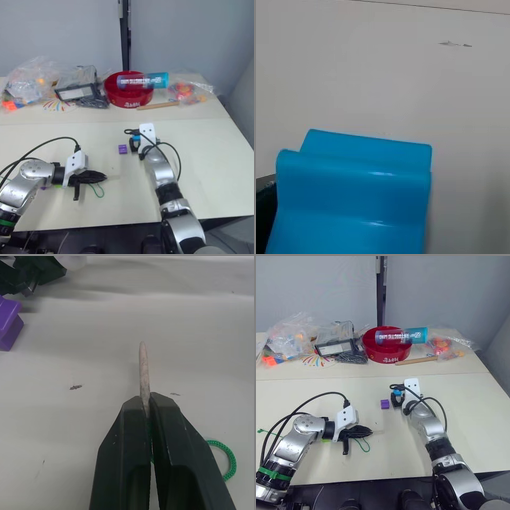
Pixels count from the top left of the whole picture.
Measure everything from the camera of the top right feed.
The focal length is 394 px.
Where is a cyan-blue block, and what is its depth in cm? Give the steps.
Pixel: (349, 208)
Endpoints: (277, 197), (427, 217)
Apparent span = sqrt((427 - 277)^2 + (217 - 197)^2) = 151 px
Real span: about 3.0 cm
Distance = focal length * real span / apparent span = 394 * 3.0 / 151 = 7.8 cm
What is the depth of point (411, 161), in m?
0.080
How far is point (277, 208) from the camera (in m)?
0.080
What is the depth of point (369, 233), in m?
0.079
